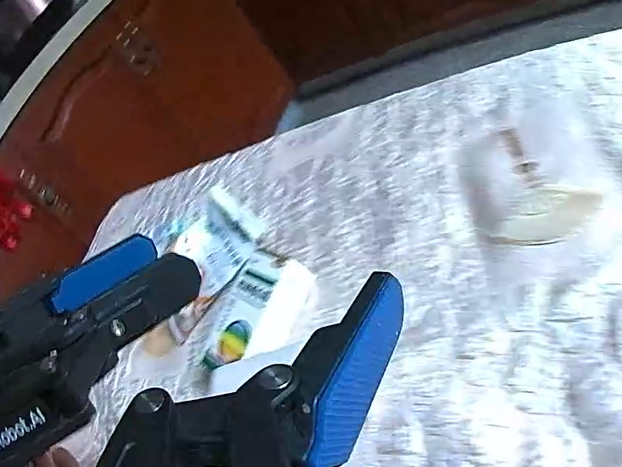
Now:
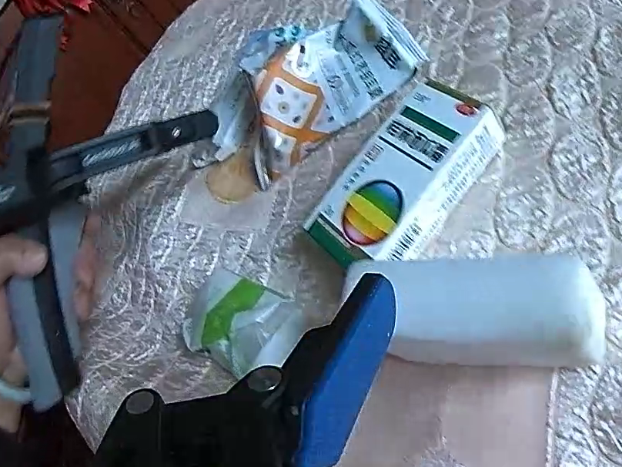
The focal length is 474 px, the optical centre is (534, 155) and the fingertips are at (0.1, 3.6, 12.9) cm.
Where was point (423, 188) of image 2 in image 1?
[257, 321]
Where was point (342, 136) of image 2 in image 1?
[221, 296]
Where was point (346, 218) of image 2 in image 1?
[221, 349]
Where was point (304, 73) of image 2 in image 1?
[191, 256]
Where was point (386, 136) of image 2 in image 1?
[236, 291]
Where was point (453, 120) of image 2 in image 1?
[271, 272]
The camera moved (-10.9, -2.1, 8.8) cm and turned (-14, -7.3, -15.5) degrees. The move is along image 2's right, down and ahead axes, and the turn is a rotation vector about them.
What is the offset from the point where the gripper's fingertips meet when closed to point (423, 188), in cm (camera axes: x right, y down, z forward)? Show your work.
Same point in image 1: (257, 321)
Lens distortion: too large to triangulate
Estimated depth: about 20.3 cm
Right of the camera = (x - centre x) * depth / focal length = (423 - 534) * 20.3 / 474 = -4.8 cm
Down from the camera = (y - centre y) * depth / focal length = (188 - 155) * 20.3 / 474 = 1.4 cm
Offset = (right, down, depth) - fingertips = (-4.8, 1.4, 20.3) - (0.1, 3.6, 12.9) = (-4.9, -2.2, 7.4) cm
If I closed now, would that point be between the fingertips? no
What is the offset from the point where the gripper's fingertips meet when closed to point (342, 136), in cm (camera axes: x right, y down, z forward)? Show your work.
Same point in image 1: (221, 296)
Lens distortion: too large to triangulate
Estimated depth: about 26.7 cm
Right of the camera: about -11.5 cm
Down from the camera: about -1.1 cm
Offset = (right, down, depth) - fingertips = (-11.5, -1.1, 26.7) - (0.1, 3.6, 12.9) = (-11.6, -4.7, 13.8) cm
If I closed now, would that point be between the fingertips? no
